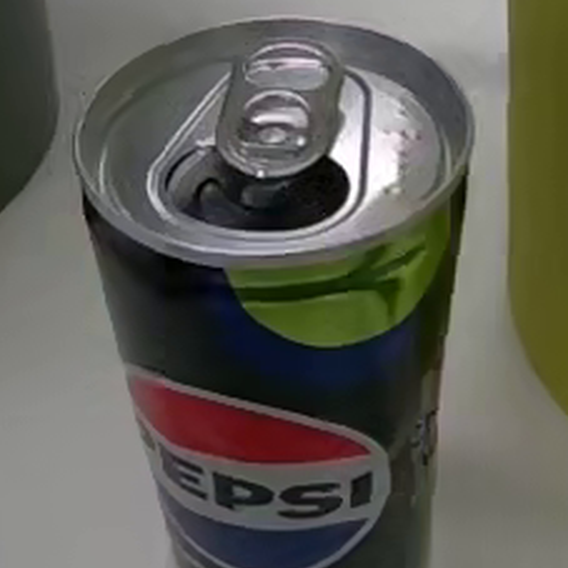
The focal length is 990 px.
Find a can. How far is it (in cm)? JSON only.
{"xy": [278, 331], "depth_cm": 11.9}
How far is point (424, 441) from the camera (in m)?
0.152
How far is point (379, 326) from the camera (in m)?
0.122
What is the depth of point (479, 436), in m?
0.215
